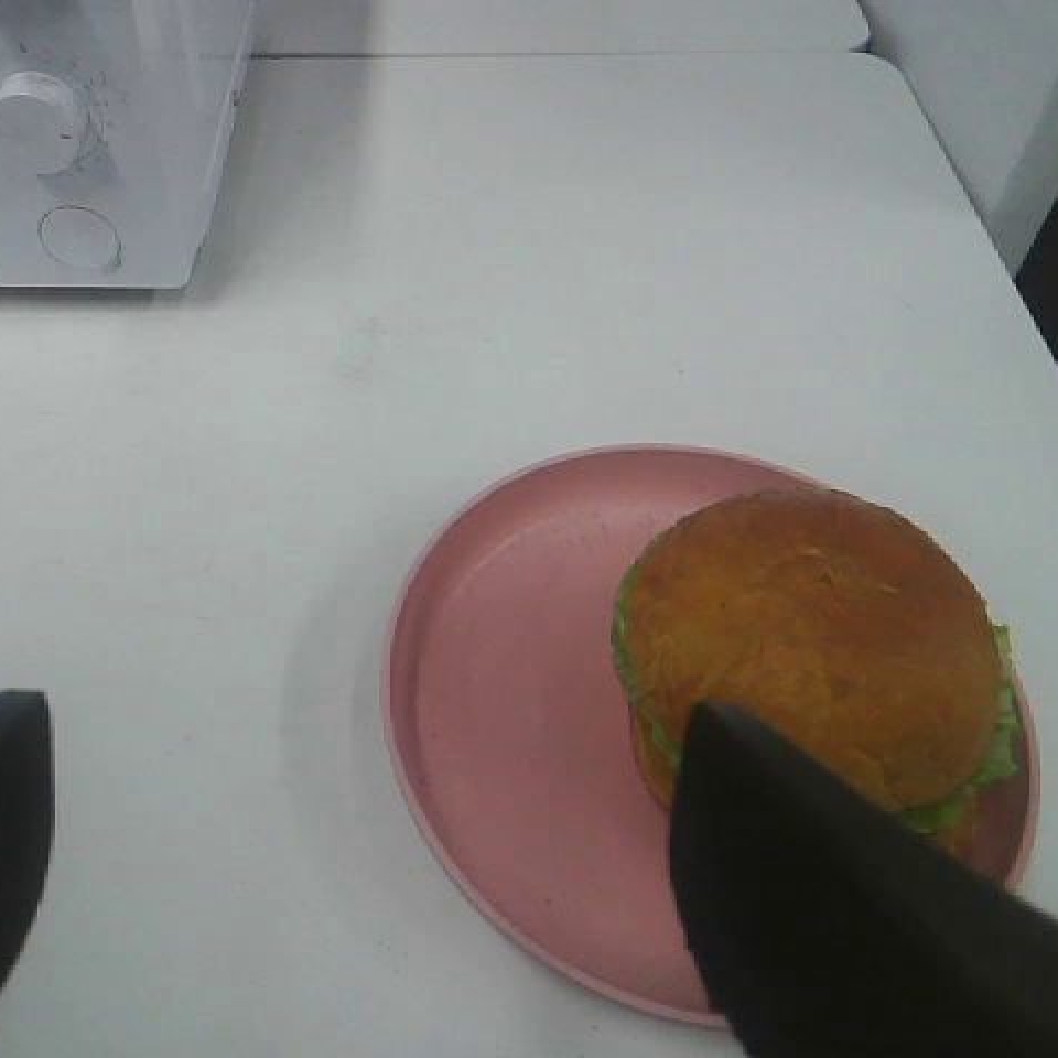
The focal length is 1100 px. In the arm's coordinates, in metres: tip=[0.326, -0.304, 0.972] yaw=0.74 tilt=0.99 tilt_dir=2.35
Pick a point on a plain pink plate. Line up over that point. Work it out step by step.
Plain pink plate: pixel (516, 662)
Spot straight below the gripper: below the image
Gap right in the image ≈ 0.042 m
Gap up in the image ≈ 0.129 m
Image right, in the arm's axes = (cos(yaw), sin(yaw)) = (cos(0.74), sin(0.74)) = (0.738, 0.674)
Image up, in the arm's axes = (-sin(yaw), cos(yaw)) = (-0.674, 0.738)
Move = gap right × image right + gap up × image up = 0.042 × (0.738, 0.674) + 0.129 × (-0.674, 0.738) = (-0.056, 0.124) m
New position = tip + move = (0.326, -0.304) + (-0.056, 0.124) = (0.270, -0.180) m
Length of the move = √((-0.056)² + 0.124²) = 0.136 m
Lined up already (within 0.02 m)? 0.136 ≥ 0.02, so no
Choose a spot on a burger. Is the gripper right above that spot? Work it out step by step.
Burger: pixel (816, 651)
Spot straight below the gripper: below the image
Gap right in the image ≈ 0.107 m
Gap up in the image ≈ 0.083 m
Image right, in the arm's axes = (cos(yaw), sin(yaw)) = (cos(0.74), sin(0.74)) = (0.738, 0.674)
Image up, in the arm's axes = (-sin(yaw), cos(yaw)) = (-0.674, 0.738)
Move = gap right × image right + gap up × image up = 0.107 × (0.738, 0.674) + 0.083 × (-0.674, 0.738) = (0.023, 0.133) m
New position = tip + move = (0.326, -0.304) + (0.023, 0.133) = (0.349, -0.171) m
Length of the move = √(0.023² + 0.133²) = 0.135 m
Lined up (within 0.02 m)? 0.135 ≥ 0.02, so no
